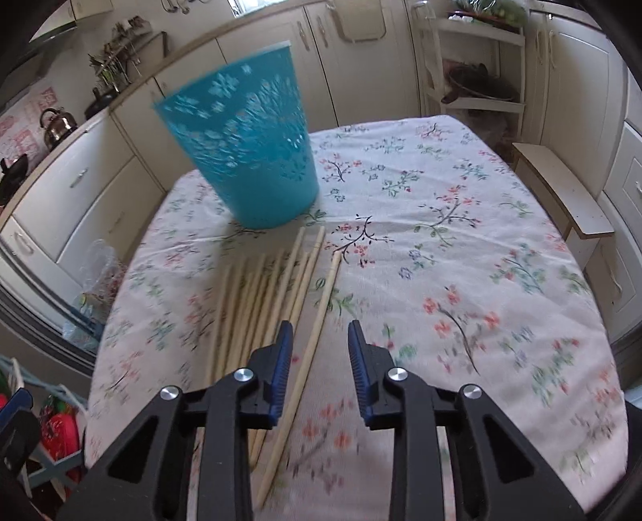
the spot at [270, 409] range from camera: 6.7 centimetres
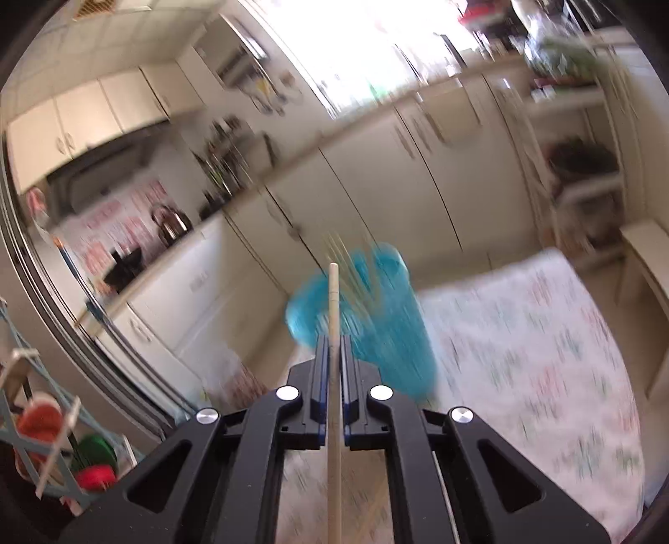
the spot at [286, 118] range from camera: 141.9 centimetres
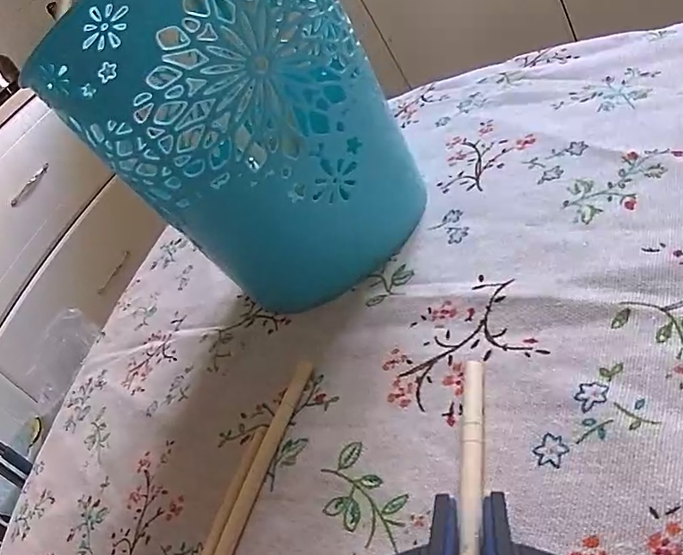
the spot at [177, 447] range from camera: 21.6 centimetres
